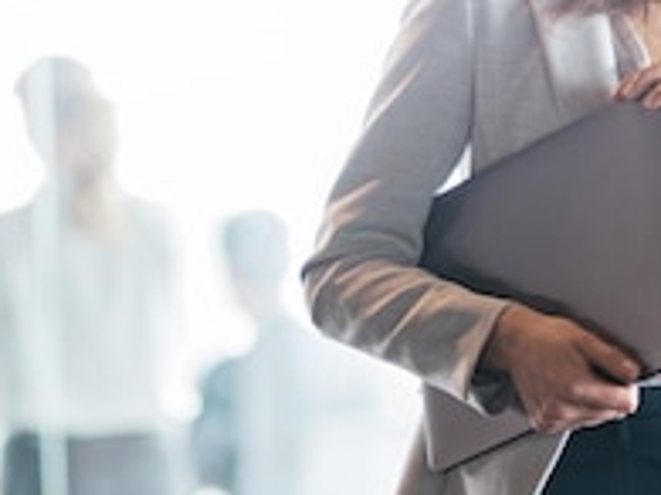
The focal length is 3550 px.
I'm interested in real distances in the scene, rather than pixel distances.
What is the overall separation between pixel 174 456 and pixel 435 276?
2.58 meters

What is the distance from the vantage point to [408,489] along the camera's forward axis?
8.47 feet

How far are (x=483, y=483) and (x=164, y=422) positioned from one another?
8.49 ft

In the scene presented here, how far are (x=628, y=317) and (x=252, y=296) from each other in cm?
265

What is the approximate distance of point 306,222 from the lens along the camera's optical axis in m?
4.89

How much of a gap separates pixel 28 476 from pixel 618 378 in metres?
2.86

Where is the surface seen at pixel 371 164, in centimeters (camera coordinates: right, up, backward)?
(3, 6, -255)

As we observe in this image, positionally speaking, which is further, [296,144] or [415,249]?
[296,144]

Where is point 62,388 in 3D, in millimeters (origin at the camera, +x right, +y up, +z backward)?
(-383, -201, -5089)

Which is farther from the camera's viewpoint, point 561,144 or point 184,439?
point 184,439

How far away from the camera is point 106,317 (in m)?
5.06

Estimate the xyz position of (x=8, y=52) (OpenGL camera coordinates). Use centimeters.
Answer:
(-46, 28, -503)

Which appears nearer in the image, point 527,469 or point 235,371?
point 527,469

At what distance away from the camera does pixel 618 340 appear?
2350mm

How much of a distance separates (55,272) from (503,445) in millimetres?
2656

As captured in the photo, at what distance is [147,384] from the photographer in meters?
5.05

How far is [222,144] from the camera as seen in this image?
194 inches

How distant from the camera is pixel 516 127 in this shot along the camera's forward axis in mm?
2529

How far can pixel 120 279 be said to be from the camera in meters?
5.05

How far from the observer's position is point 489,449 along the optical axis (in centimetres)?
248

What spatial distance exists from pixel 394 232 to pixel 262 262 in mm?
2407
